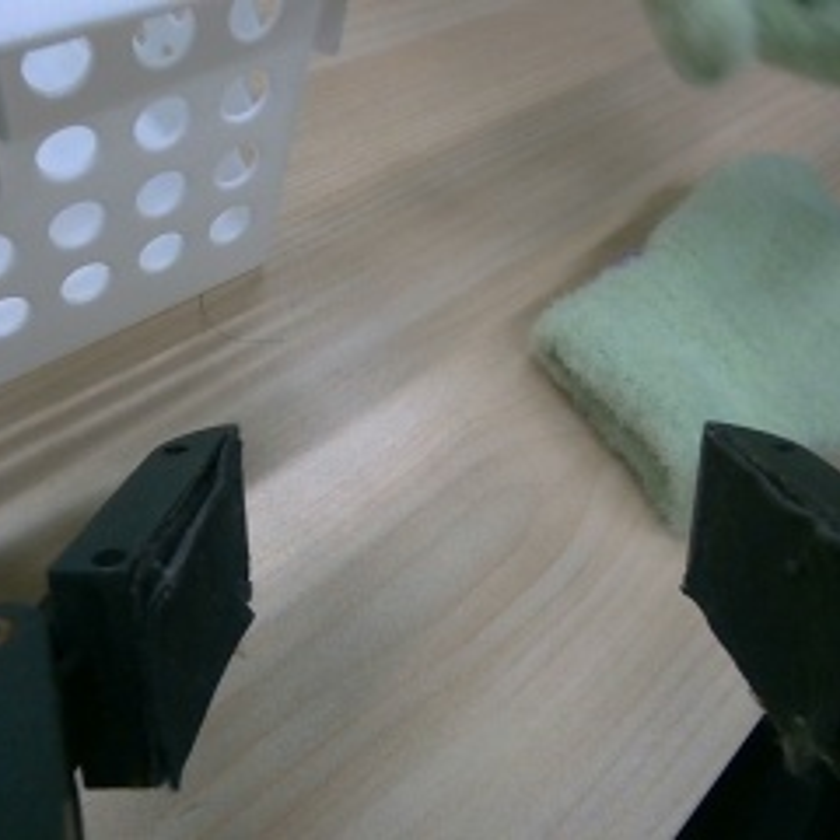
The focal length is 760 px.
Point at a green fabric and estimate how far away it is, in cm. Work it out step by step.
Position in the image: (750, 323)
Edges: (661, 225), (837, 452)
Size in the image = √((837 − 661)² + (452 − 225)²) = 287 px
True size ≈ 7.0 cm
Distance = focal length × true size / size in the image = 760 × 7.0 / 287 = 18.5 cm
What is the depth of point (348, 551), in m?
0.145
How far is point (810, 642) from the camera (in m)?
0.073
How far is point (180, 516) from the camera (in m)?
0.078
